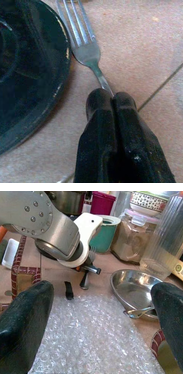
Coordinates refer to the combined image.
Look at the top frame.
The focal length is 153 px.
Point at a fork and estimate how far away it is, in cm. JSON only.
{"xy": [83, 42], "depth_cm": 13.7}
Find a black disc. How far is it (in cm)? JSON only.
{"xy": [12, 80], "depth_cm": 10.5}
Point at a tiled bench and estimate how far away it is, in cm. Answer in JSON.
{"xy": [161, 50], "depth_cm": 13.6}
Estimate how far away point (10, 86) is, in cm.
10.3
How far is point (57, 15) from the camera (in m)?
0.13
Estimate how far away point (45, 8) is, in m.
0.13
